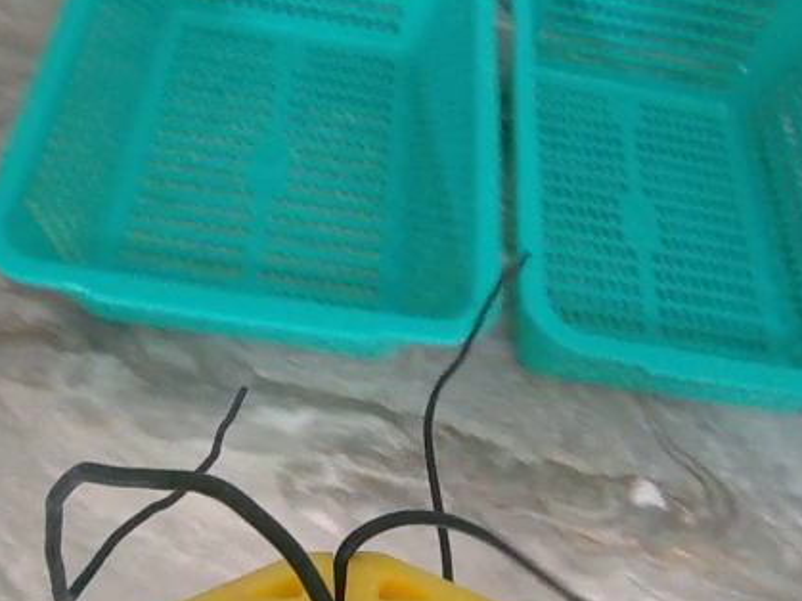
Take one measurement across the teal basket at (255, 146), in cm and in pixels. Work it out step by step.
True size ≈ 26.0 cm
Opposite edges: (39, 74), (497, 139)
Apparent size = √((497 - 39)² + (139 - 74)²) = 463 px
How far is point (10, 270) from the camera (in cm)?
35.5
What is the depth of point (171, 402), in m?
0.444
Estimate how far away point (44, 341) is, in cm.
45.2
